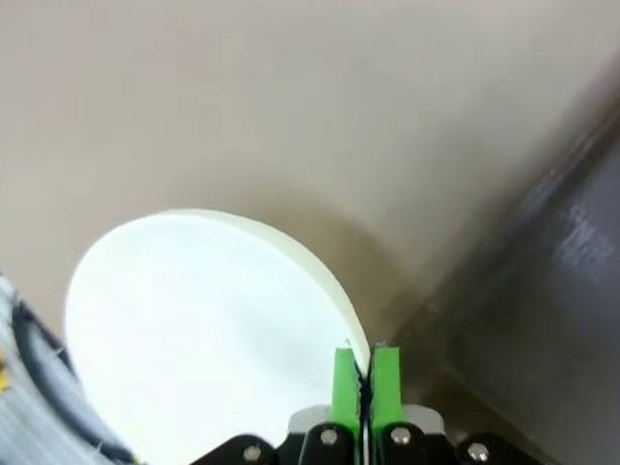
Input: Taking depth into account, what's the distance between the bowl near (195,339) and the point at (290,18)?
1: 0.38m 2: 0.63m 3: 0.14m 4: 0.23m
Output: 3
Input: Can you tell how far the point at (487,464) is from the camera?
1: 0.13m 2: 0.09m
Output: 2
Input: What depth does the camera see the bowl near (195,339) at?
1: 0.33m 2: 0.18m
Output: 2
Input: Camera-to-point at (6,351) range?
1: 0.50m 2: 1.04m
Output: 1
